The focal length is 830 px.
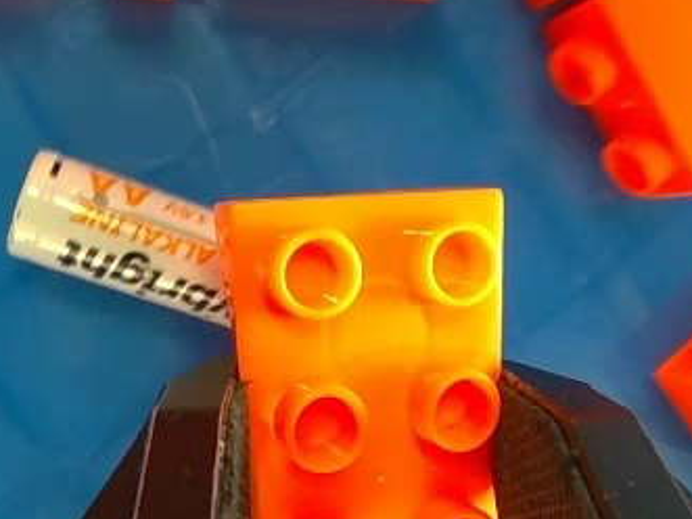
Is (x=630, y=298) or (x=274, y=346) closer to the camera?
(x=274, y=346)

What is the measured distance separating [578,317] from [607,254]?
0.011 meters

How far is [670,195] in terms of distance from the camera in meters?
0.136

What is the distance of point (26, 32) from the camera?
0.106 meters

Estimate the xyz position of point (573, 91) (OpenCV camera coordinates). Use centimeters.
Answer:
(3.1, -2.3, 12.3)

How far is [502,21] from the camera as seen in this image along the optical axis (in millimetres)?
126

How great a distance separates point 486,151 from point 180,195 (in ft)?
0.147

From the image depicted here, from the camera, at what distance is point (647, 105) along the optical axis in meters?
0.119

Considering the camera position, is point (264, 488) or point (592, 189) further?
point (592, 189)

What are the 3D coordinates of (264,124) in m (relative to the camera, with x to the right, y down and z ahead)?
(-0.011, -0.018, 0.114)

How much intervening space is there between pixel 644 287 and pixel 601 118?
27mm

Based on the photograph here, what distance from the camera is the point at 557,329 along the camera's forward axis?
12.5 centimetres

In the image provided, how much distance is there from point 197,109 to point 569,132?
0.183 ft

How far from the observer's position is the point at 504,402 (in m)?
0.095

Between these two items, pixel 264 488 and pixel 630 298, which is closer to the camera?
pixel 264 488

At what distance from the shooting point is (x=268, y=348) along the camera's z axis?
92mm

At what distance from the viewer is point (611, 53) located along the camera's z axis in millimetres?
119

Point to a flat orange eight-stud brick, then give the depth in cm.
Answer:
(368,465), 9.3 cm
